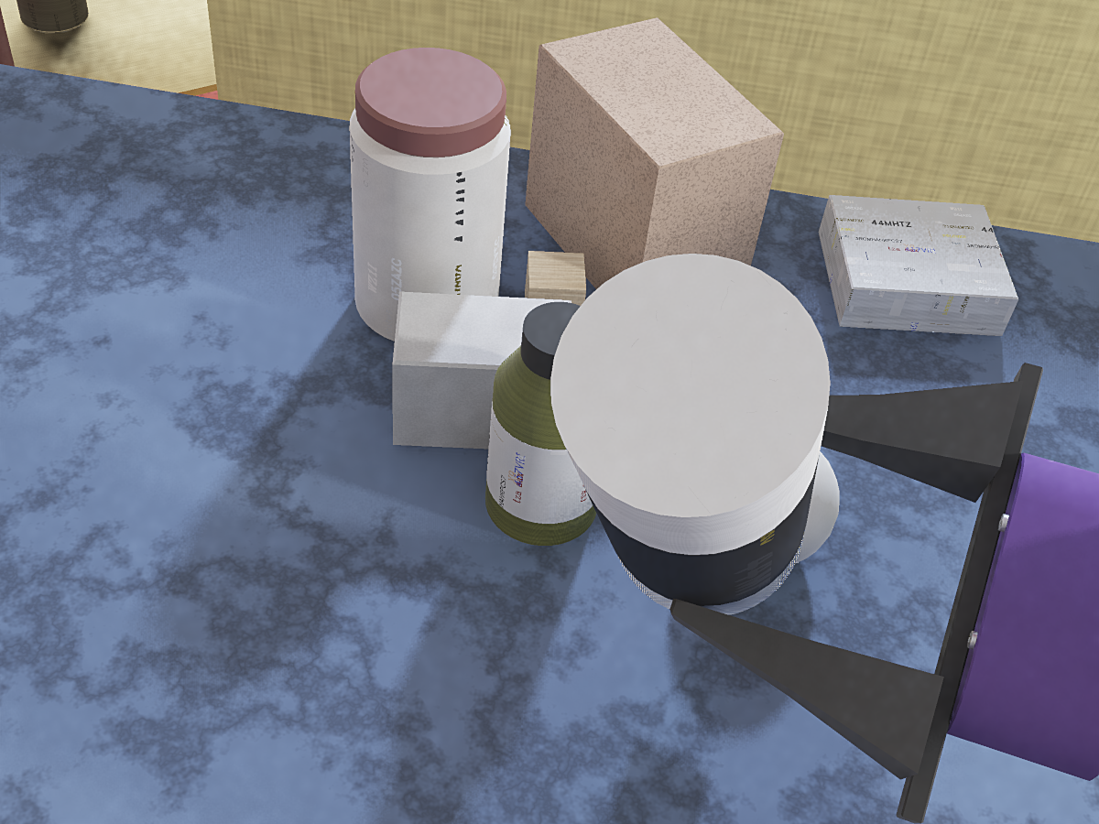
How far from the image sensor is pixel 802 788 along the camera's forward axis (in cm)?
48.6

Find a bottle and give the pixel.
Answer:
(695, 425)

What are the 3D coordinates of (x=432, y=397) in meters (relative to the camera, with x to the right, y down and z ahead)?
(-0.050, -0.006, 0.562)

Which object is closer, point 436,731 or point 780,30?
point 436,731

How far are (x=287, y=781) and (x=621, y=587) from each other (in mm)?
154

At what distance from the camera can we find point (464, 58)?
574 millimetres

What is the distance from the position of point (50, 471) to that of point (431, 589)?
6.75 inches

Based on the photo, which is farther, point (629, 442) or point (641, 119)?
point (641, 119)

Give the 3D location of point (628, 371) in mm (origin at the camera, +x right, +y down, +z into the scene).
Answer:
(17, -9, 288)

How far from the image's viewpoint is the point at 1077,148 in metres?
1.089

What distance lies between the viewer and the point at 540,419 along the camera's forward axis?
50.1 cm

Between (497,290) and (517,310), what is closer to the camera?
(517,310)

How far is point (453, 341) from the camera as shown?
1.828 feet

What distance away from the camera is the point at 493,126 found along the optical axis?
1.811 feet

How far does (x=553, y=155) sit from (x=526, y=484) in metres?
0.207

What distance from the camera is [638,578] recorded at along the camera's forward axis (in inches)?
15.07

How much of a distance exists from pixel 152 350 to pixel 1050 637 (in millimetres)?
420

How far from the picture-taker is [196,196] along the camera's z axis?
0.692 metres
